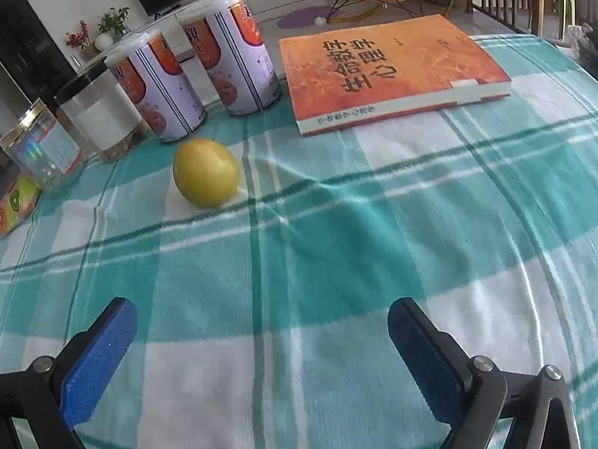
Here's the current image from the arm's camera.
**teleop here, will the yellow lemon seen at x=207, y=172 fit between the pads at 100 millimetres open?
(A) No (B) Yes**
B

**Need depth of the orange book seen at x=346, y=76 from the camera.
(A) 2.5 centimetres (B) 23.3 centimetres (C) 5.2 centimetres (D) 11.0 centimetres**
B

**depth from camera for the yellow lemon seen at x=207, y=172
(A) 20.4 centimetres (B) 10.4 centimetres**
A

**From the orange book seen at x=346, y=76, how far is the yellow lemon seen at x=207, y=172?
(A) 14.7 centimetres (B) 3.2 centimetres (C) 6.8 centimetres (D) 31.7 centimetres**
A

